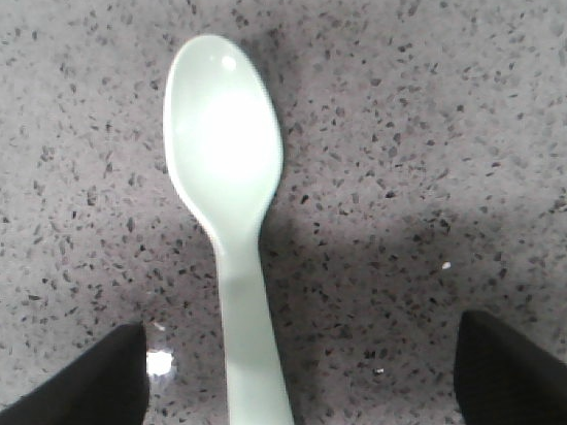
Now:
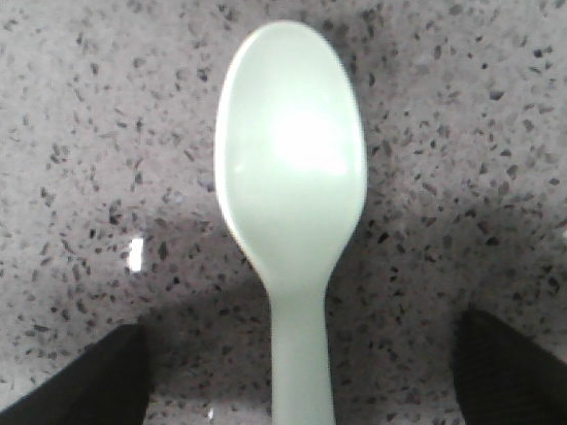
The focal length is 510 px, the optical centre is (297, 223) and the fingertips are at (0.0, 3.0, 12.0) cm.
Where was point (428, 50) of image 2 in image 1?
[320, 53]
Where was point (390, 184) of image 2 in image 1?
[305, 156]
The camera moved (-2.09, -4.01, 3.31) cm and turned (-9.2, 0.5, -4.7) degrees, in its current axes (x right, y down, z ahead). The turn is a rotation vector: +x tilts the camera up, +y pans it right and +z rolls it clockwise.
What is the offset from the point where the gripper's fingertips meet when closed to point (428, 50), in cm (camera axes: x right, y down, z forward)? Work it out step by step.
Same point in image 1: (320, 53)
Lens distortion: small
Corrected for the turn = (320, 53) rotated by (9.2, -0.5, 4.7) degrees = (335, -41)
Disparity in x = 335 − 428 = -93 px
Pixels from centre = 335 − 297 = 38 px
Depth = (focal length × move right − pixels from centre × move ahead) / disparity = (510 × (-2.09) − 38 × 3.31) / (-93) = (-1065.9 − 125.78) / (-93) = -1191.68 / (-93) = 12.8 cm
Right of the camera = (x − centre x) × depth / focal length = (428 − 297) × 12.8 / 510 = 3.3 cm
Down from the camera = (y − centre y) × depth / focal length = (50 − 223) × 12.8 / 510 = -4.3 cm
From the fingertips = (right, down, depth) − fingertips = (3.3, -4.3, 12.8) − (0.0, 3.0, 12.0) = (3.3, -7.3, 0.8) cm
Between the fingers? no
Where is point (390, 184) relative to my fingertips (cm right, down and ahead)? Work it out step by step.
Same point in image 1: (305, 156)
Lens distortion: small
Corrected for the turn = (305, 156) rotated by (9.2, -0.5, 4.7) degrees = (310, 71)
Disparity in y = 71 − 184 = -113 px
Pixels from centre = 71 − 223 = -152 px
Depth = (focal length × move down − pixels from centre × move ahead) / disparity = (510 × (-4.01) − (-152) × 3.31) / (-113) = (-2045.1 − (-503.12)) / (-113) = -1541.98 / (-113) = 13.6 cm
Right of the camera = (x − centre x) × depth / focal length = (390 − 297) × 13.6 / 510 = 2.5 cm
Down from the camera = (y − centre y) × depth / focal length = (184 − 223) × 13.6 / 510 = -1.0 cm
From the fingertips = (right, down, depth) − fingertips = (2.5, -1.0, 13.6) − (0.0, 3.0, 12.0) = (2.5, -4.0, 1.6) cm
Between the fingers? no
